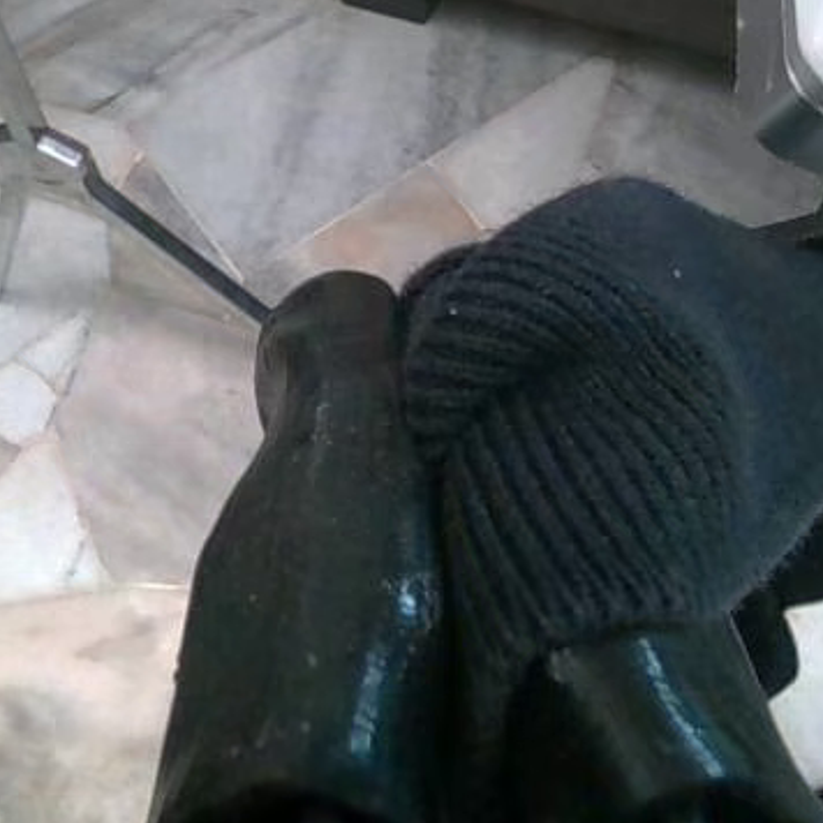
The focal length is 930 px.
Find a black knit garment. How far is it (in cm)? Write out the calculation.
Location: (646, 387)
Opposite edges: (481, 246), (725, 611)
Apparent span = sqrt((725 - 481)^2 + (611 - 246)^2) = 439 px
Actual span ≈ 3.1 cm
Distance = focal length * actual span / apparent span = 930 * 3.1 / 439 = 6.6 cm
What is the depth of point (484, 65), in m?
1.095
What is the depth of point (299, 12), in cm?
116.2
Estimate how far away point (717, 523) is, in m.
0.063
